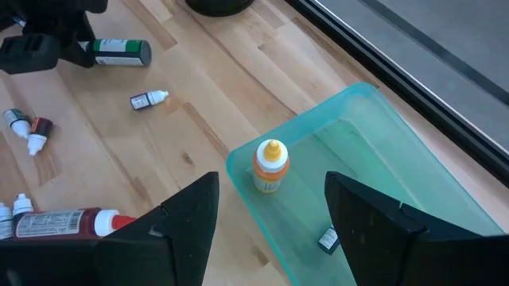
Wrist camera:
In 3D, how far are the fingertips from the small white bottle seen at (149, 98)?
Estimated at 28.8 centimetres.
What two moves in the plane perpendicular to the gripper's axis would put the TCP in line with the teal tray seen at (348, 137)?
Move the gripper 11.3 centimetres to the right and 5.7 centimetres down.
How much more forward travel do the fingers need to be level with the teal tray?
The teal tray is 22.2 centimetres ahead.
